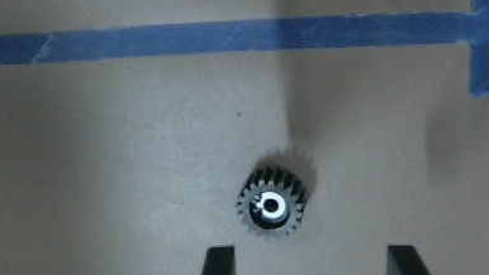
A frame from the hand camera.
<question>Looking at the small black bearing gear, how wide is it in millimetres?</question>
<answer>22 mm</answer>
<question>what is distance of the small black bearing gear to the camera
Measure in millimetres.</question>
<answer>190 mm</answer>
